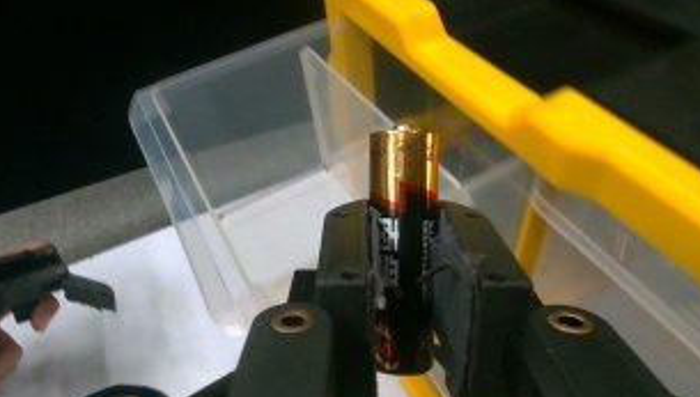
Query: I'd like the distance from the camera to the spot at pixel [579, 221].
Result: About 14.0 cm
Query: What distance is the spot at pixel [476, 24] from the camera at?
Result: About 18.3 cm
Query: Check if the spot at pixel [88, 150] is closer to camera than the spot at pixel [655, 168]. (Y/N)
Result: N
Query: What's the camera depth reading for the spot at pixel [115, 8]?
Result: About 116.6 cm
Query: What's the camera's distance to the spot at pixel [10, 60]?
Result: About 113.4 cm
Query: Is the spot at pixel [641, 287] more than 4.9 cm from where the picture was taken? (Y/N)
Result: Y
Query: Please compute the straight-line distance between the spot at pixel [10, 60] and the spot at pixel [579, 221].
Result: About 133.4 cm
